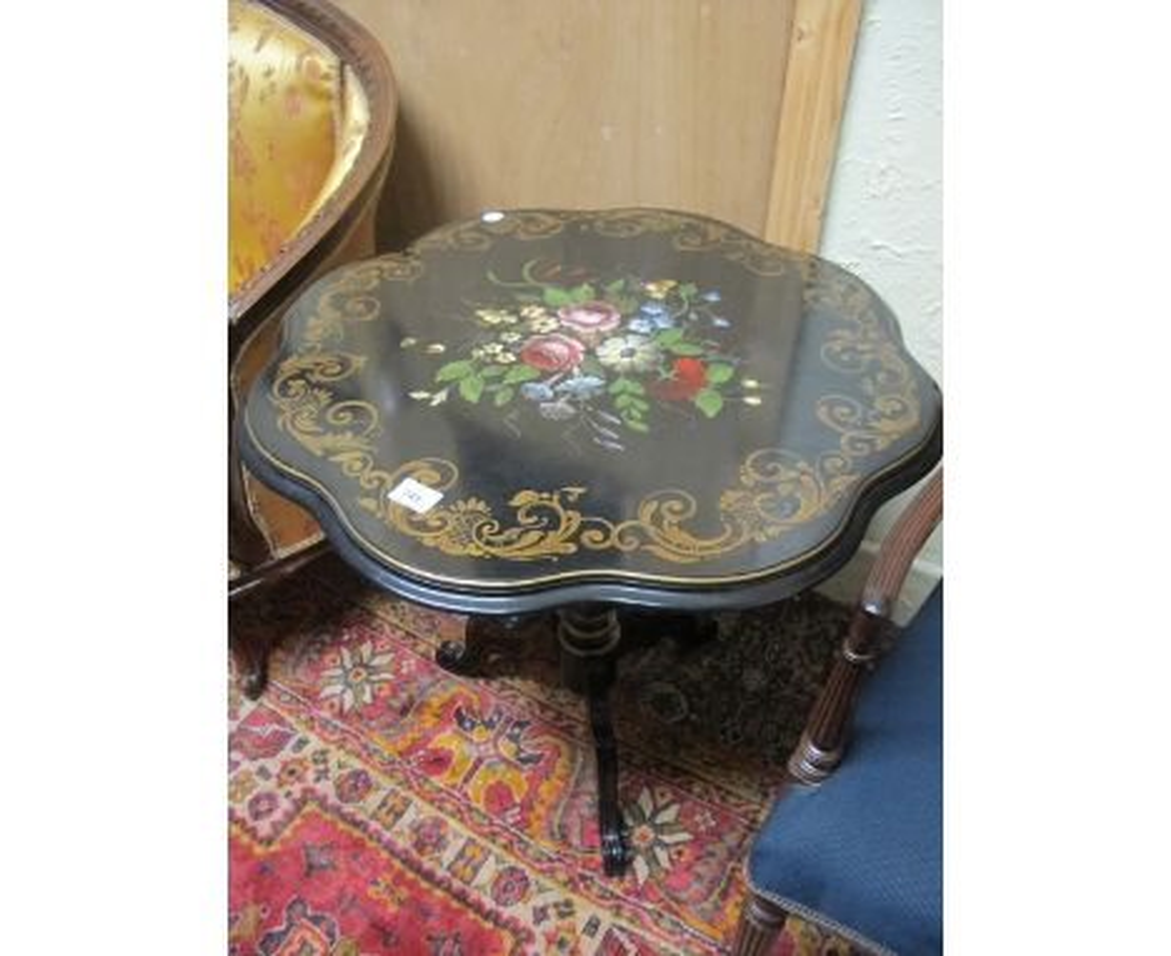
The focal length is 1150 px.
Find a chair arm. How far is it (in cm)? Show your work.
Pixel: (864, 636)
Opposite edges: (801, 782), (939, 469)
Size in the image = sqrt((939 - 801)^2 + (782 - 469)^2) = 342 px
Real size ≈ 30.5 cm
Depth = focal length * real size / size in the image = 1150 * 30.5 / 342 = 102.6 cm
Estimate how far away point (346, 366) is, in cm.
120.7
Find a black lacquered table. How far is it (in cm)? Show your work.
Pixel: (591, 426)
Opposite edges: (241, 426), (937, 426)
Size in the image = 937 - 241 = 696 px
Real size ≈ 69.6 cm
Depth = focal length * real size / size in the image = 1150 * 69.6 / 696 = 115.0 cm
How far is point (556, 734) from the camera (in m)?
1.612
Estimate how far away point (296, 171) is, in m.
1.636
